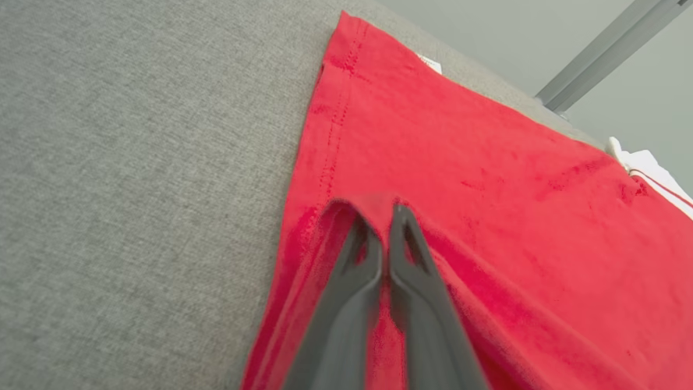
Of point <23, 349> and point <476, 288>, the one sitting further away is point <476, 288>.
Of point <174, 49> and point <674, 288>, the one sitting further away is point <674, 288>.
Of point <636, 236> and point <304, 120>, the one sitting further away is point <636, 236>.
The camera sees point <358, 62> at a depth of 8.4 inches.
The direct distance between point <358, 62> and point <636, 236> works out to 8.1 inches.
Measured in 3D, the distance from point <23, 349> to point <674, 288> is 12.0 inches.
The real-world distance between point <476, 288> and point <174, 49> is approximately 6.4 inches.
